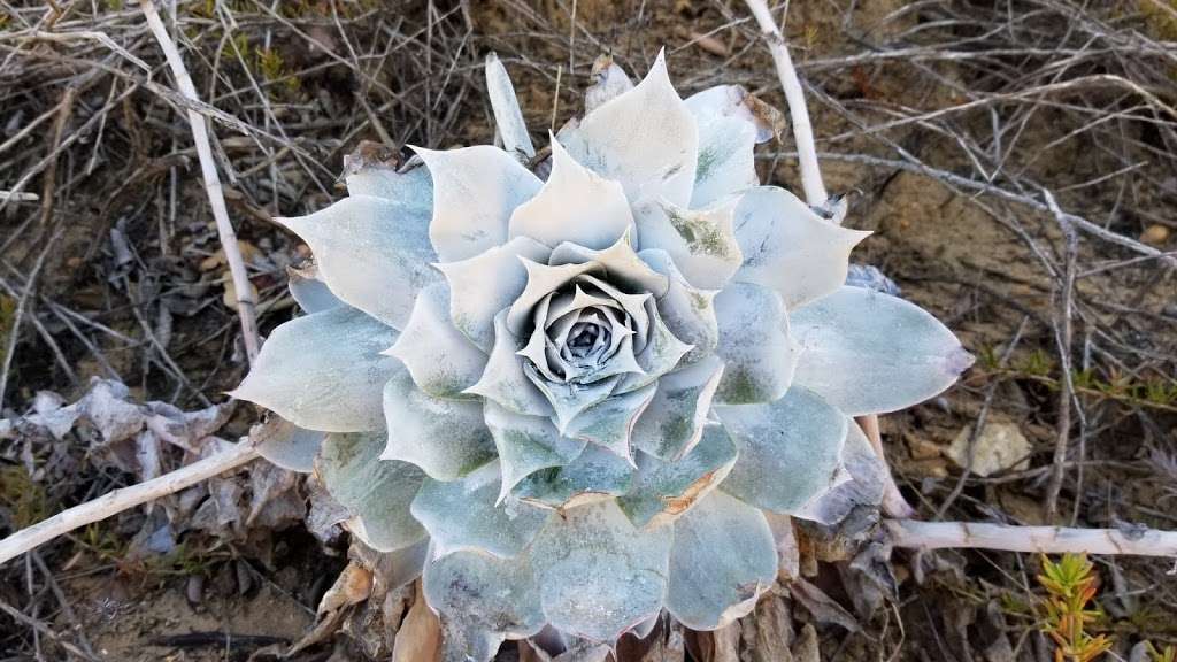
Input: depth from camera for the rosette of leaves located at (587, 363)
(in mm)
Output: ~459 mm
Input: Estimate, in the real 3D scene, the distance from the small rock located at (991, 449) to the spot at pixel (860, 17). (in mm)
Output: ~283 mm
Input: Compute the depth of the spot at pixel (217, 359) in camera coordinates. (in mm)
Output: ~706 mm
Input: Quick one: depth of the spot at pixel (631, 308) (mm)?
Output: ~449 mm
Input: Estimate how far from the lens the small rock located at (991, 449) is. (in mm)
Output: ~675 mm
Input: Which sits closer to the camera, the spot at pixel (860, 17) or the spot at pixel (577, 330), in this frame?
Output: The spot at pixel (577, 330)
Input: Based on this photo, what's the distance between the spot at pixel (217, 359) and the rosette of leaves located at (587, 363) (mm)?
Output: ~323 mm
